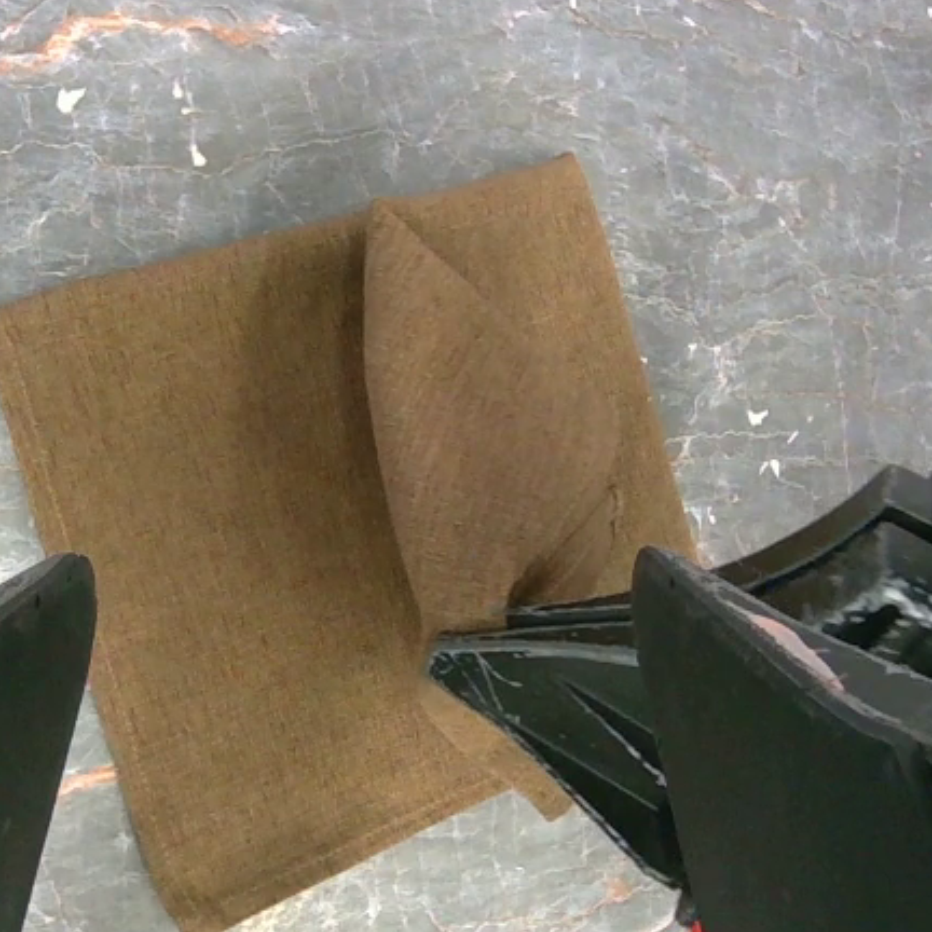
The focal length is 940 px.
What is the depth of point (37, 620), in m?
0.124
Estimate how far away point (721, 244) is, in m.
0.417
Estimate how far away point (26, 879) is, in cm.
12.0
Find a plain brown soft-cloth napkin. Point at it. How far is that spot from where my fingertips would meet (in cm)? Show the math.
Where the fingertips would meet: pixel (358, 575), depth ≈ 14.9 cm
Plain brown soft-cloth napkin: pixel (333, 421), depth ≈ 35.4 cm
Ahead = object depth - fingertip depth = 35.4 - 14.9 = 20.5 cm
Right of the fingertips ≈ -1.2 cm
Down from the fingertips ≈ -3.2 cm
Total distance = sqrt(ahead^2 + right^2 + down^2) = sqrt(20.5^2 + (-1.2)^2 + (-3.2)^2) = 20.8 cm
